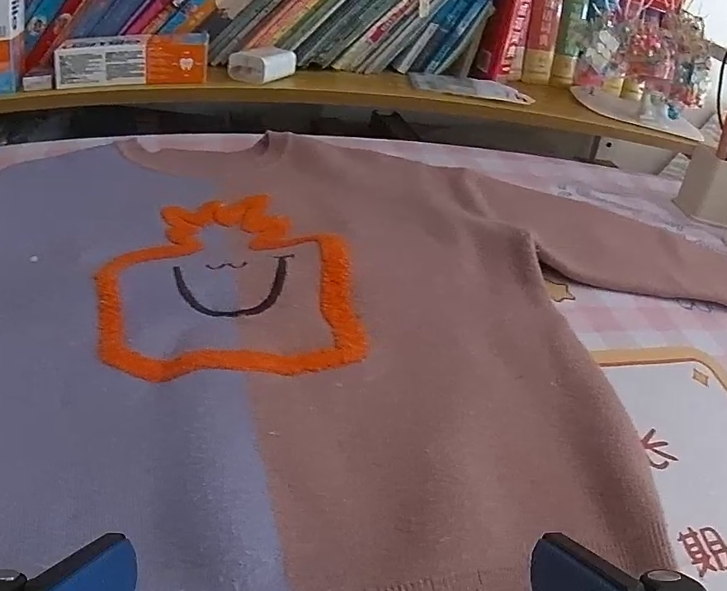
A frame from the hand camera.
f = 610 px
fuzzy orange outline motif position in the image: <228, 296>
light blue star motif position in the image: no light blue star motif in this image
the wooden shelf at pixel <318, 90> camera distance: 56.1 cm
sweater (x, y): <228, 420>
